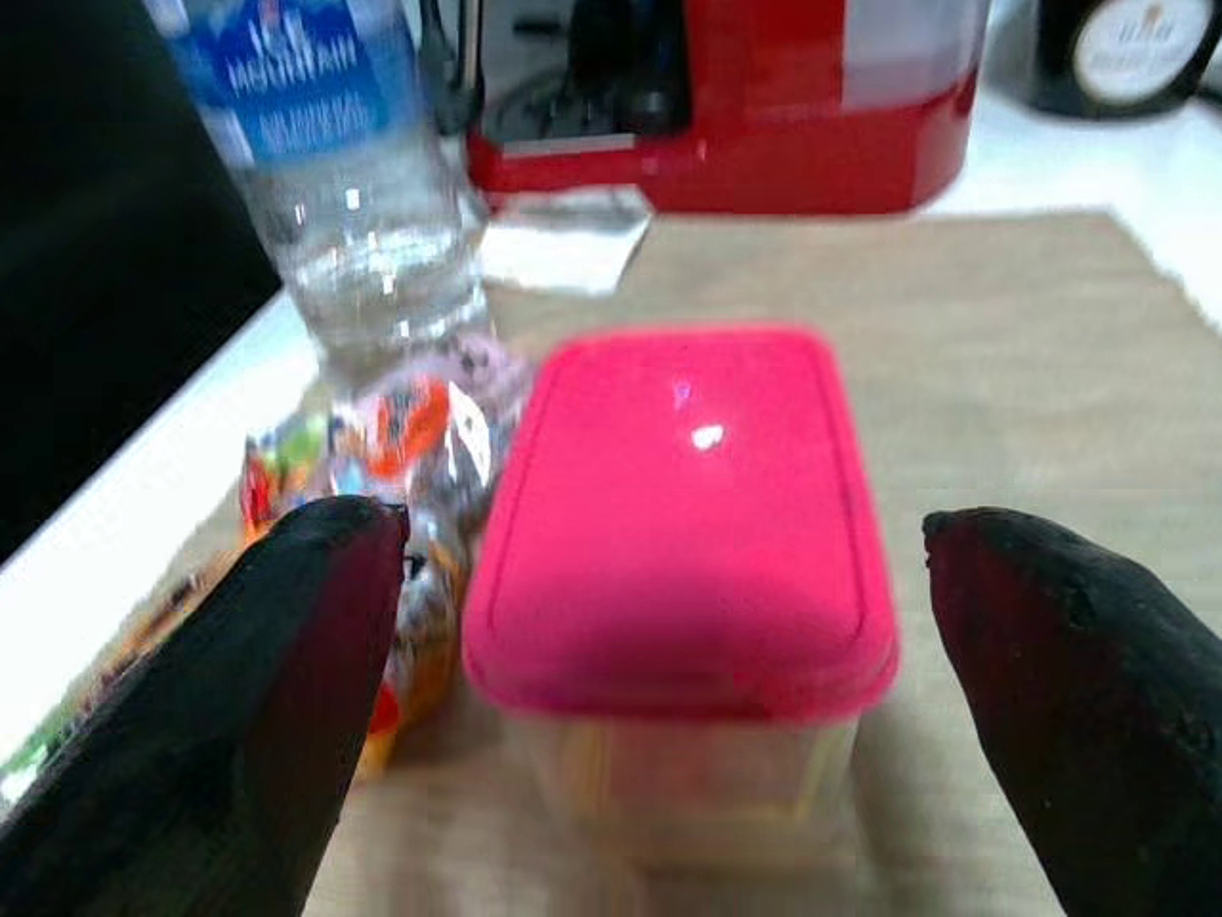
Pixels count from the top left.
Q1. How much distance lies between the pink lid at x=680, y=564 and the red coffee machine at x=722, y=106, point to point? Use inches. No need to be exact.
A1. 11 inches.

Q2. From this vantage point, how far off is the pink lid at x=680, y=564? Use inches. No need to be exact.
A2. 5 inches.

Q3. Let me know the depth of the red coffee machine at x=722, y=106. Use inches. No need to be exact.
A3. 13 inches.

Q4. Check whether the width of the pink lid at x=680, y=564 is under 6 inches.
A4. Yes.

